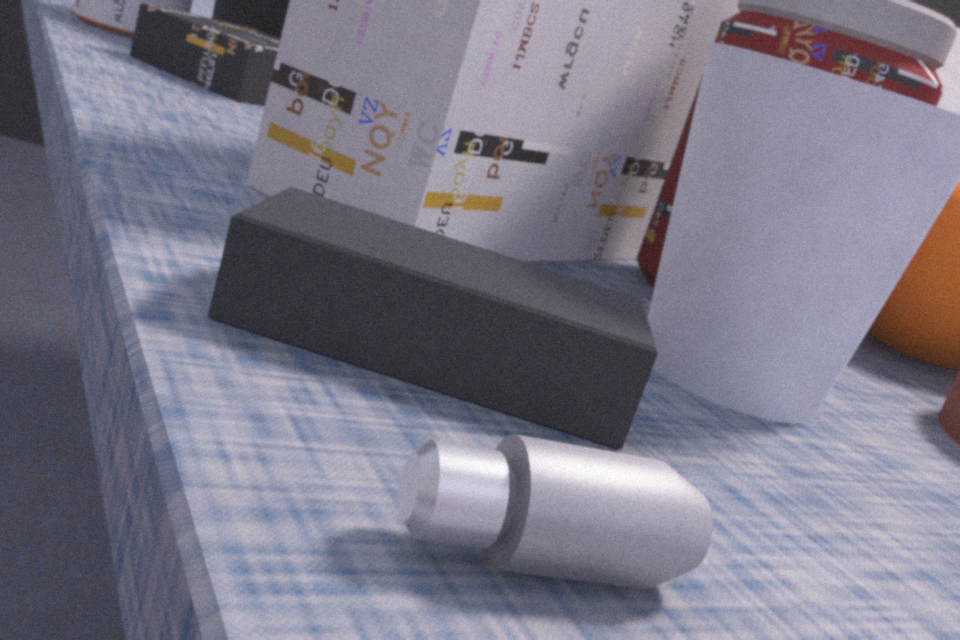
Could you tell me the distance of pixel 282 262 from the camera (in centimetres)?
19.4

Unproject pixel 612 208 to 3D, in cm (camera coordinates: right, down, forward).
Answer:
(4.9, -4.1, 36.9)

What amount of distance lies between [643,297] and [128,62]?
0.995 feet

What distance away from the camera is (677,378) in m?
0.254

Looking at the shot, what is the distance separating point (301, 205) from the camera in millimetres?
215

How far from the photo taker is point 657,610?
0.144m

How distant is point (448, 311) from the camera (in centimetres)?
19.3

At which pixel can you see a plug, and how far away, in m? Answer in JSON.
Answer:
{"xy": [558, 510], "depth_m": 0.133}

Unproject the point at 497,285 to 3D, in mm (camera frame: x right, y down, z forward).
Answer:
(4, -7, 201)

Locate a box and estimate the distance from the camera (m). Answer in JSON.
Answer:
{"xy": [437, 314], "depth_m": 0.194}

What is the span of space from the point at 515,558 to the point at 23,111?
3015mm

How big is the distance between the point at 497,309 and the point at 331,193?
0.120 meters

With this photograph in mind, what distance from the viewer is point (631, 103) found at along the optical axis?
1.143 feet

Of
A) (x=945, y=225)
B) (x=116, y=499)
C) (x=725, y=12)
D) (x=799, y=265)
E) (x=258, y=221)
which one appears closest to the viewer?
(x=116, y=499)

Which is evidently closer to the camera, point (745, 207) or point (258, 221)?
point (258, 221)

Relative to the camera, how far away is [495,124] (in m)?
0.290

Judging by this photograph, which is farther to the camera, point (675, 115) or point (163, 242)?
point (675, 115)

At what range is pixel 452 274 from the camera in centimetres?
19.8

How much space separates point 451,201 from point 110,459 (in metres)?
0.138
